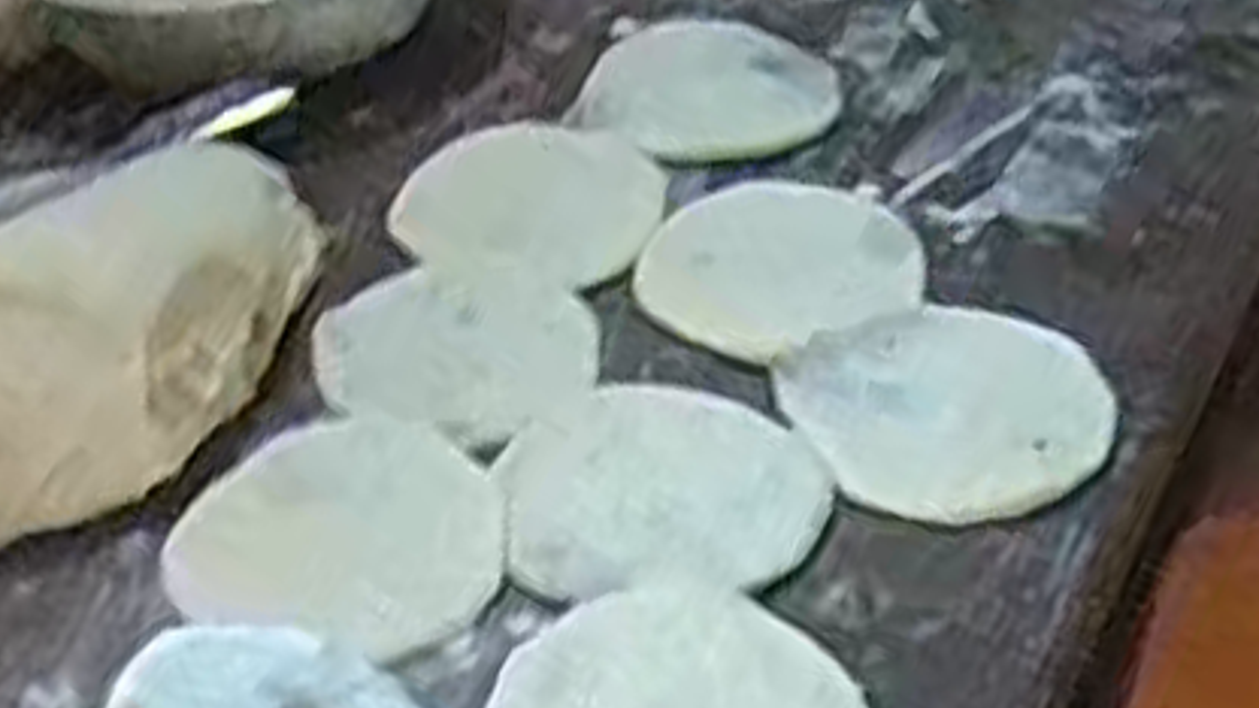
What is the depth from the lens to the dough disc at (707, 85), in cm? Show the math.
Edge pixels: (604, 49), (816, 141)
True size across the view ≈ 9.9 cm
Size in pixels = √((816 − 604)² + (141 − 49)²) = 231 px
Focal length ≈ 1950 px
Depth = focal length × true size ÷ size in pixels = 1950 × 9.9 ÷ 231 = 83.6 cm
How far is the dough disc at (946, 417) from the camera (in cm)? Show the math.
Edge pixels: (779, 411), (1119, 411)
True size across the view ≈ 11.9 cm
Size in pixels = 1119 − 779 = 340 px
Depth = focal length × true size ÷ size in pixels = 1950 × 11.9 ÷ 340 = 68.2 cm
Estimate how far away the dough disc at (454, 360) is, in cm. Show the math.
Edge pixels: (324, 314), (587, 389)
True size across the view ≈ 10.1 cm
Size in pixels = √((587 − 324)² + (389 − 314)²) = 273 px
Depth = focal length × true size ÷ size in pixels = 1950 × 10.1 ÷ 273 = 72.1 cm
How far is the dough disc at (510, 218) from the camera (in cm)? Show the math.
Edge pixels: (405, 180), (658, 225)
True size across the view ≈ 10.2 cm
Size in pixels = √((658 − 405)² + (225 − 180)²) = 257 px
Depth = focal length × true size ÷ size in pixels = 1950 × 10.2 ÷ 257 = 77.4 cm
